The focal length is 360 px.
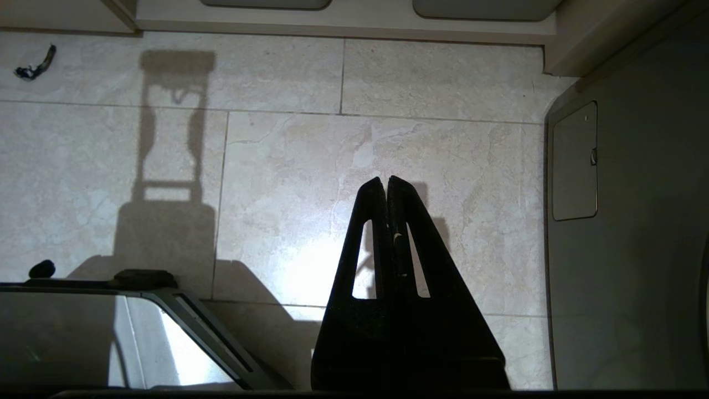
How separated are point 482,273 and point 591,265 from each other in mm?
153

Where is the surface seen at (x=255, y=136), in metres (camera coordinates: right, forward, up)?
(-0.167, 0.591, 0.103)

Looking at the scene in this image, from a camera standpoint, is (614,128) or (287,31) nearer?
(614,128)

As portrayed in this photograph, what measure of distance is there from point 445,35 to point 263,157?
358 millimetres

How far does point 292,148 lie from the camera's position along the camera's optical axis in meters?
0.588

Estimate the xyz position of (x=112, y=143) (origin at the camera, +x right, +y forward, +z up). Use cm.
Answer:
(-40.9, 59.6, 9.2)

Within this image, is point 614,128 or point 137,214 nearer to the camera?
point 614,128

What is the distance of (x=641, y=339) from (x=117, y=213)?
0.737 metres

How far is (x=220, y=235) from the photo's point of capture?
577 millimetres

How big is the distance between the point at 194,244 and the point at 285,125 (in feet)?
0.799

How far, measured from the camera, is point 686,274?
32.8cm

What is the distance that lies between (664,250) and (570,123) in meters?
0.226

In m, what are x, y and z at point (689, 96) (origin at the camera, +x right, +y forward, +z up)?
(0.313, 0.334, 0.096)

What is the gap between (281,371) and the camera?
0.556 m

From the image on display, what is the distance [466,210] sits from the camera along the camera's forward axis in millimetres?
577

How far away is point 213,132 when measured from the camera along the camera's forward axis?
1.947 ft

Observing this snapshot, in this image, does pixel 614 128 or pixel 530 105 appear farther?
pixel 530 105

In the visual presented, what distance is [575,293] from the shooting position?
0.490 metres

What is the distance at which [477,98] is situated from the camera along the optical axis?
23.42 inches

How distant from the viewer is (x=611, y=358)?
41.9 centimetres

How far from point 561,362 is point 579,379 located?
0.039 meters
